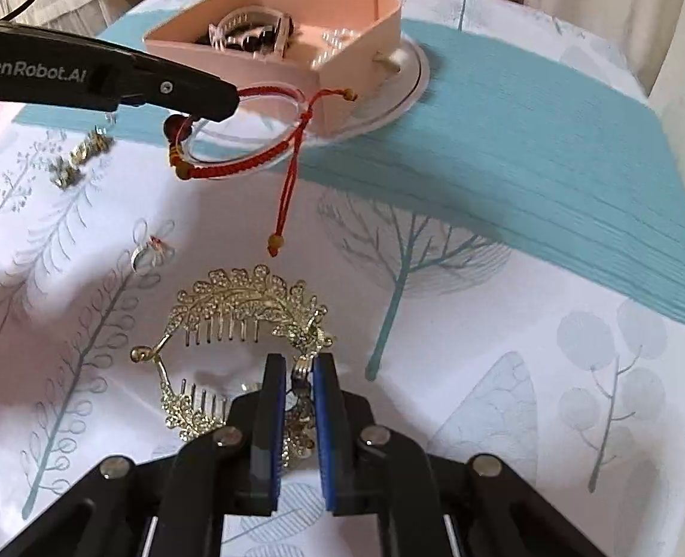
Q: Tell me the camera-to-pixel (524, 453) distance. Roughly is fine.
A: The distance from the camera to pixel (524, 453) is 13 centimeters.
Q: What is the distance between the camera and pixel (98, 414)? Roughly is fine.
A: Pixel (98, 414) lies at roughly 14 centimeters from the camera.
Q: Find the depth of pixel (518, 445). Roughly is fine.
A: The distance from the camera to pixel (518, 445) is 13 centimeters.
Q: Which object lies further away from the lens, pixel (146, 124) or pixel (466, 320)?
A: Looking at pixel (146, 124) and pixel (466, 320), the one further back is pixel (146, 124).
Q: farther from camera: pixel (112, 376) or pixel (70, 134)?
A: Comparing pixel (112, 376) with pixel (70, 134), the object at greater depth is pixel (70, 134).
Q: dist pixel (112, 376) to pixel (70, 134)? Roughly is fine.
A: The segment joining pixel (112, 376) and pixel (70, 134) has a length of 23 centimeters.
